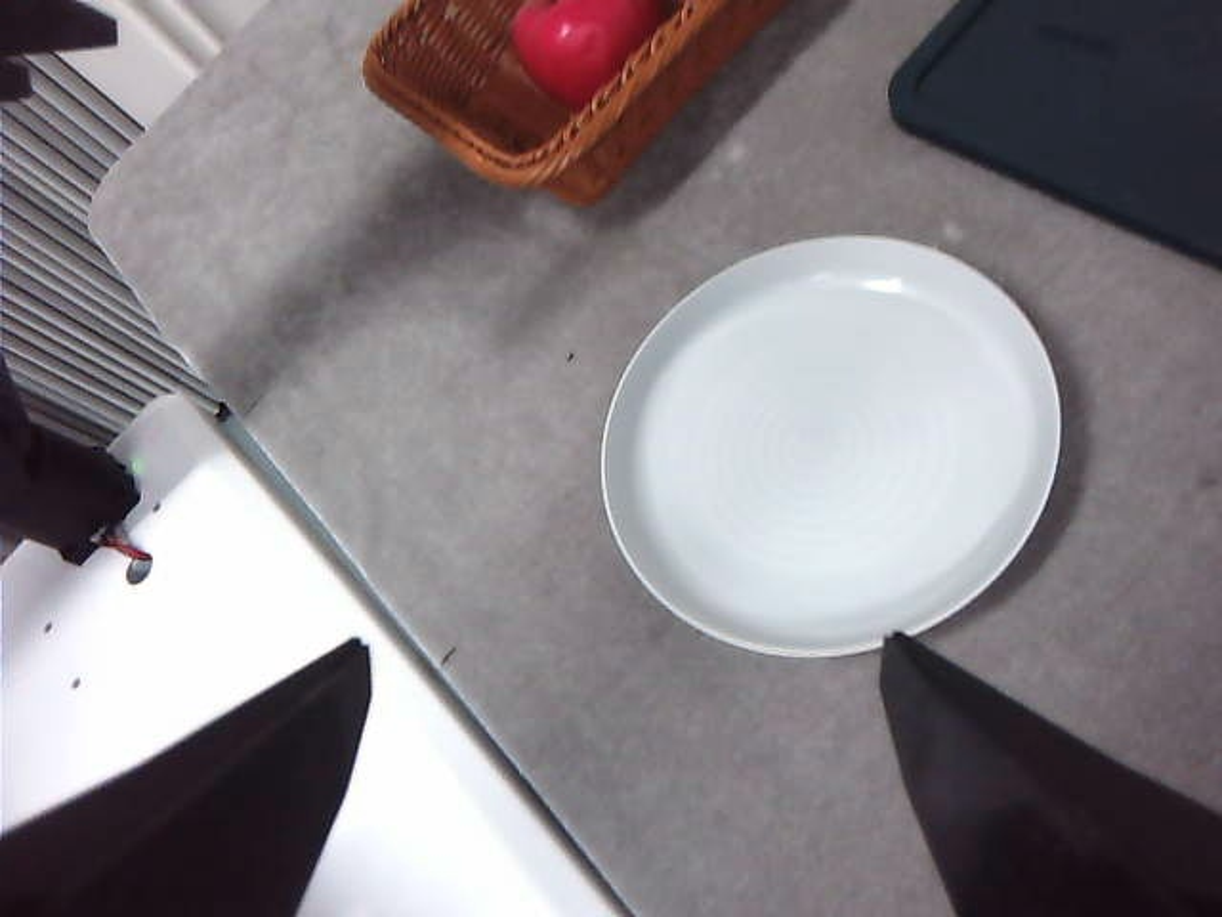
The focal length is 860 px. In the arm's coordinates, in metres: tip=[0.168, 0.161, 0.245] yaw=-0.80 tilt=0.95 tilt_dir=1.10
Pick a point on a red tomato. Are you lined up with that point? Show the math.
Red tomato: at (575, 42)
Spot straight below the gripper: (887, 829)
Error right in the picture ≈ -0.090 m
Error up in the picture ≈ 0.362 m
Picture right, in the arm's axes = (cos(yaw), sin(yaw)) = (cos(-0.80), sin(-0.80)) = (0.697, -0.717)
Picture up, in the arm's axes = (-sin(yaw), cos(yaw)) = (0.717, 0.697)
Move = error right × picture right + error up × picture up = -0.090 × (0.697, -0.717) + 0.362 × (0.717, 0.697) = (0.197, 0.317) m
Goal = tip + move = (0.168, 0.161) + (0.197, 0.317) = (0.365, 0.478) m
Distance to move = √(0.197² + 0.317²) = 0.373 m
Lined up (within 0.02 m)? 0.373 ≥ 0.02, so no
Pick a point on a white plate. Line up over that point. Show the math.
White plate: at (833, 430)
Spot straight below the gripper: (887, 829)
Error right in the picture ≈ 0.002 m
Error up in the picture ≈ 0.154 m
Picture right, in the arm's axes = (cos(yaw), sin(yaw)) = (cos(-0.80), sin(-0.80)) = (0.697, -0.717)
Picture up, in the arm's axes = (-sin(yaw), cos(yaw)) = (0.717, 0.697)
Move = error right × picture right + error up × picture up = 0.002 × (0.697, -0.717) + 0.154 × (0.717, 0.697) = (0.112, 0.106) m
Goal = tip + move = (0.168, 0.161) + (0.112, 0.106) = (0.280, 0.267) m
Distance to move = √(0.112² + 0.106²) = 0.154 m
Lined up to begin with (within 0.02 m)? 0.154 ≥ 0.02, so no
